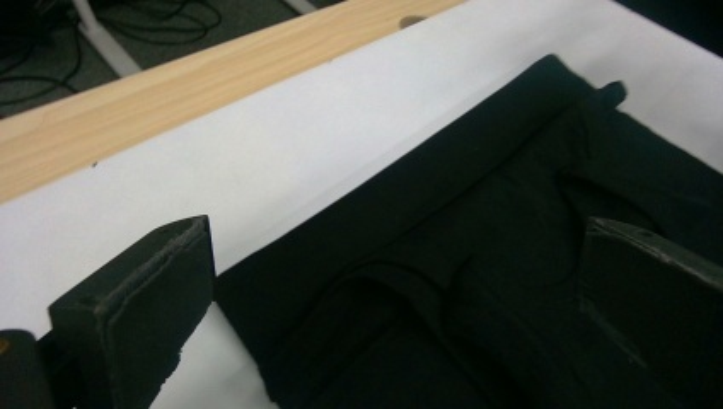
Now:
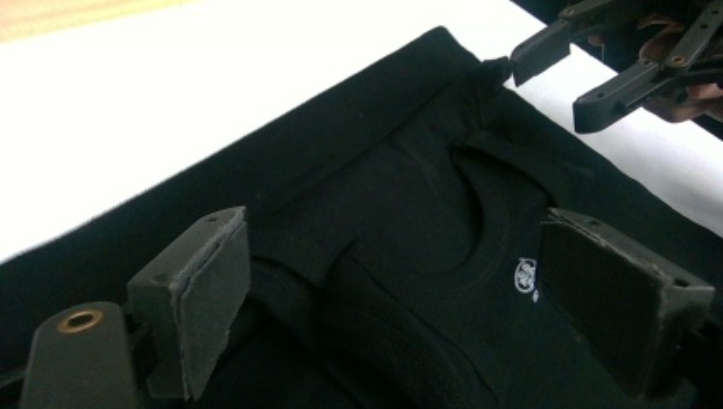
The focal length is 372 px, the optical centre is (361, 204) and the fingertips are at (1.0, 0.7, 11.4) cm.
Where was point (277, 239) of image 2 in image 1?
[412, 251]
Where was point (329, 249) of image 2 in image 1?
[453, 261]
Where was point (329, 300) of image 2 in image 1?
[453, 301]
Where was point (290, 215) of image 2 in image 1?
[421, 234]
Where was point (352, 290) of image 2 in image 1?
[471, 295]
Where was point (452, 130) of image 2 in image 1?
[560, 159]
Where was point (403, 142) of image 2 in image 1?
[512, 171]
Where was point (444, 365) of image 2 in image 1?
[544, 360]
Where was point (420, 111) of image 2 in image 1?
[529, 142]
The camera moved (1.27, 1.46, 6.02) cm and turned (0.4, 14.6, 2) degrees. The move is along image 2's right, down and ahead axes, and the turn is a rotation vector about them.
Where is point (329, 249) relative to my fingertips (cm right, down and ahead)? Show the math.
Same point in image 1: (453, 261)
Lens distortion: small
Without the rotation = (453, 261) rotated by (-0.4, -14.6, -2) degrees = (358, 260)
Shift in x = 358 − 329 = 29 px
Pixels from centre = 358 − 361 = -3 px
Depth = (focal length × move right − pixels from centre × move ahead) ÷ shift = (372 × 1.27 − (-3) × 6.02) ÷ 29 = (472.44 − (-18.06)) ÷ 29 = 490.5 ÷ 29 = 16.9 cm
Right of the camera = (x − centre x) × depth ÷ focal length = (329 − 361) × 16.9 ÷ 372 = -1.5 cm
Down from the camera = (y − centre y) × depth ÷ focal length = (249 − 204) × 16.9 ÷ 372 = 2.0 cm
Offset = (right, down, depth) − fingertips = (-1.5, 2.0, 16.9) − (1.0, 0.7, 11.4) = (-2.5, 1.3, 5.5) cm
Between the fingers? no
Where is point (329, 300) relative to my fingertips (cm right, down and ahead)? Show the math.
Same point in image 1: (453, 301)
Lens distortion: small
Without the rotation = (453, 301) rotated by (-0.4, -14.6, -2) degrees = (360, 299)
Shift in x = 360 − 329 = 31 px
Pixels from centre = 360 − 361 = -1 px
Depth = (focal length × move right − pixels from centre × move ahead) ÷ shift = (372 × 1.27 − (-1) × 6.02) ÷ 31 = (472.44 − (-6.02)) ÷ 31 = 478.46 ÷ 31 = 15.4 cm
Right of the camera = (x − centre x) × depth ÷ focal length = (329 − 361) × 15.4 ÷ 372 = -1.3 cm
Down from the camera = (y − centre y) × depth ÷ focal length = (300 − 204) × 15.4 ÷ 372 = 4.0 cm
Offset = (right, down, depth) − fingertips = (-1.3, 4.0, 15.4) − (1.0, 0.7, 11.4) = (-2.3, 3.3, 4.0) cm
Between the fingers? no
